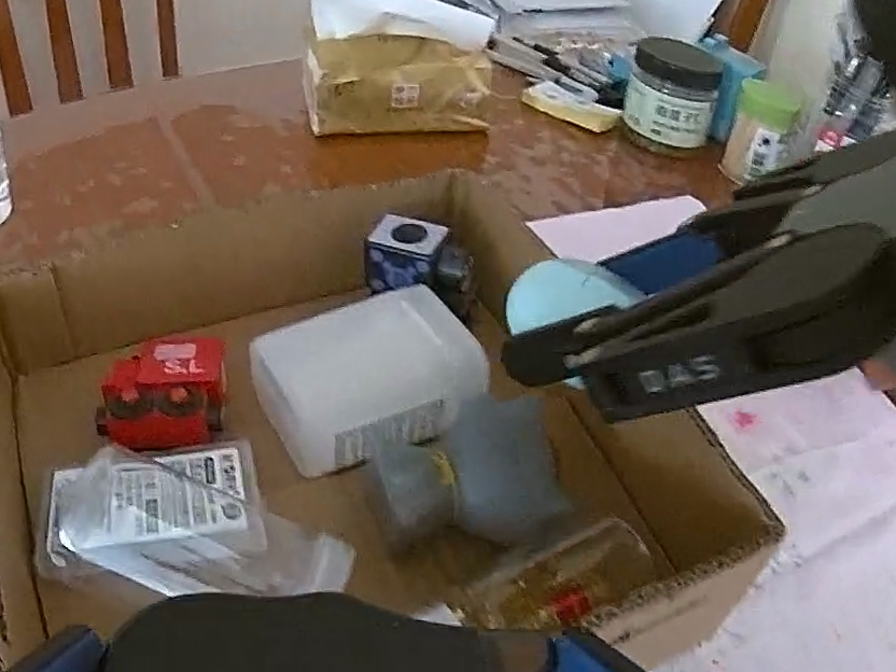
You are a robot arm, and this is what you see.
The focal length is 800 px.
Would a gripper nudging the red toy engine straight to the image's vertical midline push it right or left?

right

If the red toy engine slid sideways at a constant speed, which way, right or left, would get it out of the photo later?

right

